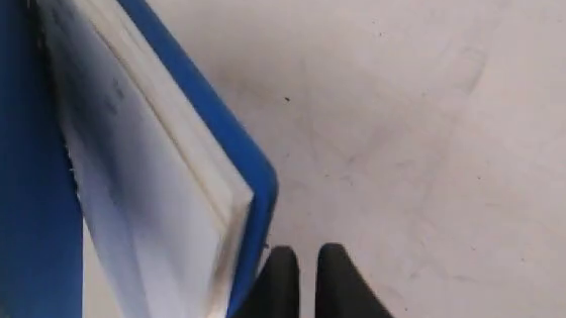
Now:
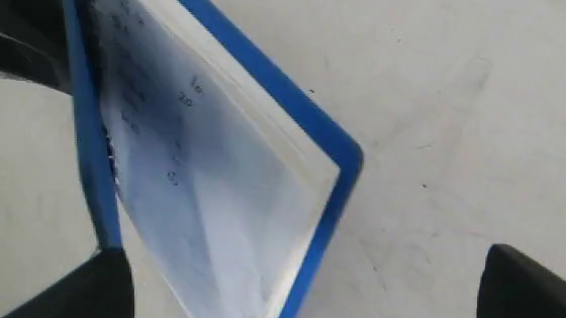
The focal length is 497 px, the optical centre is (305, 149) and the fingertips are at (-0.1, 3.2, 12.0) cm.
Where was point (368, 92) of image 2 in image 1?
[345, 98]
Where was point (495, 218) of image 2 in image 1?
[487, 256]
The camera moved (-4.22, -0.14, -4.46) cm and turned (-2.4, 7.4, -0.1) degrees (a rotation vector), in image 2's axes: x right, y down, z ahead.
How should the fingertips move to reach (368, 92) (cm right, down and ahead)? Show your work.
In image 1: (345, 98)
Lens distortion: small
With the camera's turn undone = (345, 98) rotated by (2.4, -7.4, 0.1) degrees = (281, 77)
Shift in x = 281 - 368 = -87 px
Pixels from centre = 281 - 305 = -24 px
Depth = (focal length · move right - pixels from centre · move ahead) / shift = (497 · (-4.22) - (-24) · (-4.46)) / (-87) = (-2097.34 - 107.04) / (-87) = -2204.38 / (-87) = 25.3 cm
Right of the camera = (x - centre x) · depth / focal length = (368 - 305) · 25.3 / 497 = 3.2 cm
Down from the camera = (y - centre y) · depth / focal length = (92 - 149) · 25.3 / 497 = -2.9 cm
Offset = (right, down, depth) - fingertips = (3.2, -2.9, 25.3) - (-0.1, 3.2, 12.0) = (3.3, -6.1, 13.3) cm
Between the fingers? no
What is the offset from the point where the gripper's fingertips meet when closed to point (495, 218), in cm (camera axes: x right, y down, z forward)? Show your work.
In image 1: (487, 256)
Lens distortion: small
With the camera's turn undone = (487, 256) rotated by (2.4, -7.4, 0.1) degrees = (416, 231)
Shift in x = 416 - 495 = -79 px
Pixels from centre = 416 - 305 = 111 px
Depth = (focal length · move right - pixels from centre · move ahead) / shift = (497 · (-4.22) - 111 · (-4.46)) / (-79) = (-2097.34 - (-495.06)) / (-79) = -1602.28 / (-79) = 20.3 cm
Right of the camera = (x - centre x) · depth / focal length = (495 - 305) · 20.3 / 497 = 7.8 cm
Down from the camera = (y - centre y) · depth / focal length = (218 - 149) · 20.3 / 497 = 2.8 cm
Offset = (right, down, depth) - fingertips = (7.8, 2.8, 20.3) - (-0.1, 3.2, 12.0) = (7.9, -0.4, 8.3) cm
Between the fingers? no
